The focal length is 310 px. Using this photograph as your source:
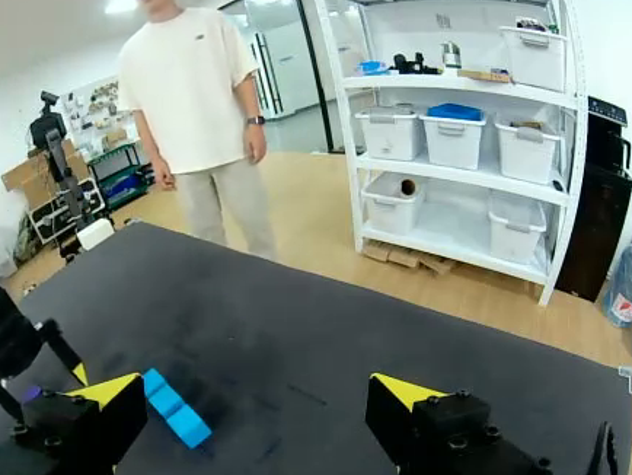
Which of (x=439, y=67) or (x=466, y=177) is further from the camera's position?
(x=439, y=67)

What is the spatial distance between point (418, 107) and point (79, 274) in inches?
64.18

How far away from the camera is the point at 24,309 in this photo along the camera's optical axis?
0.492m

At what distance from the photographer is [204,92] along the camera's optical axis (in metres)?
0.930

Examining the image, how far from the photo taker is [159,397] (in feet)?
0.891

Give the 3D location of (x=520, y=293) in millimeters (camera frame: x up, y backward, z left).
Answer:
(-234, -1247, -1013)

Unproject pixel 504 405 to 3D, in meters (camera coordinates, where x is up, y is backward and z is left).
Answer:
(-0.165, -0.243, -0.208)

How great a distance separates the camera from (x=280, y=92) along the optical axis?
3437 millimetres

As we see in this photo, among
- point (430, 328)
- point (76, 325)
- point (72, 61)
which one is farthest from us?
point (72, 61)

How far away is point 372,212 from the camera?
1.627 m

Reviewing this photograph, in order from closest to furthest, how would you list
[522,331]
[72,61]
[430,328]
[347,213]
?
[430,328] → [522,331] → [347,213] → [72,61]

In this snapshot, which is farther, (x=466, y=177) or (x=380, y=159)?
(x=380, y=159)

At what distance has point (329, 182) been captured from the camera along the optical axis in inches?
106.99

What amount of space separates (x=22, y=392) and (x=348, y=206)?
2.177 meters

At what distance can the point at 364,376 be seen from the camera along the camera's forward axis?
0.309 metres

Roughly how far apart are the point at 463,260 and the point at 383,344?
3.961 ft

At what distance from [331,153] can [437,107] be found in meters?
2.210

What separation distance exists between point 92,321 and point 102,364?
13.1 cm

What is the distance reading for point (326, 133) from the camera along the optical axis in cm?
335.1

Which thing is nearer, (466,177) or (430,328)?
(430,328)

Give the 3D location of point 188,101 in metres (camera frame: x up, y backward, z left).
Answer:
(0.482, -0.922, 0.415)

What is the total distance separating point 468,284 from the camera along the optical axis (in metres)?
1.366

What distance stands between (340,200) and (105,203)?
262.0 cm
